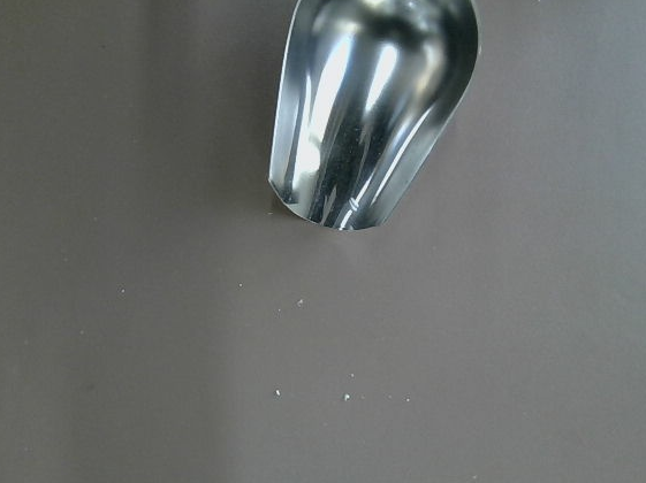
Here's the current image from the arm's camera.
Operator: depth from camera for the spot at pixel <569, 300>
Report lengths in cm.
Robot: It's 31.8 cm away.
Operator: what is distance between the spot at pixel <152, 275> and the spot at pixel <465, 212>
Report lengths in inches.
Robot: Estimated: 7.3 in.
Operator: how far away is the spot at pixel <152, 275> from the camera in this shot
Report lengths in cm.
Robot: 30.8 cm from the camera.
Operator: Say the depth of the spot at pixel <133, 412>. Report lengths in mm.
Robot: Maybe 309 mm.
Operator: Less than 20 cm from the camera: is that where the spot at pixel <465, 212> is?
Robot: No
